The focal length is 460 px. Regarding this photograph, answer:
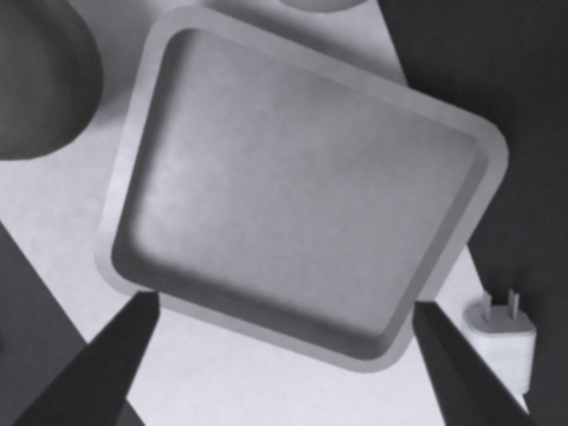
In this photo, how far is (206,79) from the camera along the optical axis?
0.663 ft

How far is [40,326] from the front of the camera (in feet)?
0.836

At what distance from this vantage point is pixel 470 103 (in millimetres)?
205

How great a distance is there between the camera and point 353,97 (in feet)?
0.662

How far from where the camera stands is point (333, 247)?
0.227 metres

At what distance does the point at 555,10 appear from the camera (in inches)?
7.49

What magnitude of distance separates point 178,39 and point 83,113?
5.1cm

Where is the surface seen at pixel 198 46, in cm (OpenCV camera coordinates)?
(-3.6, -7.1, 19.7)

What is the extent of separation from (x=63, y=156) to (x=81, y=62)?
0.071 meters

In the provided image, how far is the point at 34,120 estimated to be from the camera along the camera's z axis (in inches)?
6.18

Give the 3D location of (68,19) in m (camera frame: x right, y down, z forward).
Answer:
(-0.075, -0.067, 0.161)

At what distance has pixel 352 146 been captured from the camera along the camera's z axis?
209mm

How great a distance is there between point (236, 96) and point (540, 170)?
0.143 m

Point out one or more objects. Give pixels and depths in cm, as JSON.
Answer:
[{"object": "ball", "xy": [2, 75], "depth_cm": 14.5}, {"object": "tray", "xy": [289, 191], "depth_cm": 21.8}, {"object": "plug", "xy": [502, 340], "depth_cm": 21.3}]

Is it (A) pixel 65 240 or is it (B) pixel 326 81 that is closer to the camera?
(B) pixel 326 81

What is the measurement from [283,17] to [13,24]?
100 millimetres
